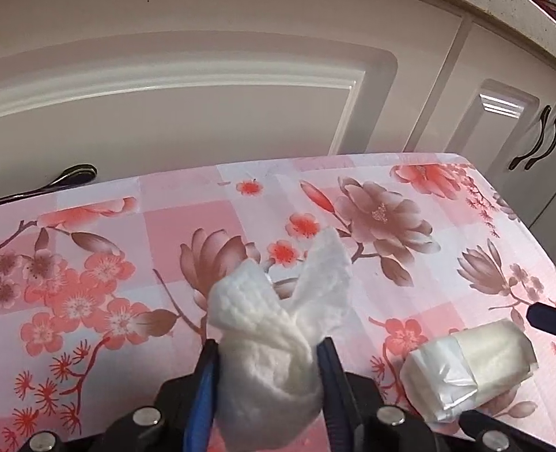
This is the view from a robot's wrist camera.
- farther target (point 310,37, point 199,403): point 310,37
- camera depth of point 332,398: 91 mm
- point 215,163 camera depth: 286 mm
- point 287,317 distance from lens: 111 mm
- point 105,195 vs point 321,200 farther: point 321,200
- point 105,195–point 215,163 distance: 99 mm
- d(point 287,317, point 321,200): 151 mm
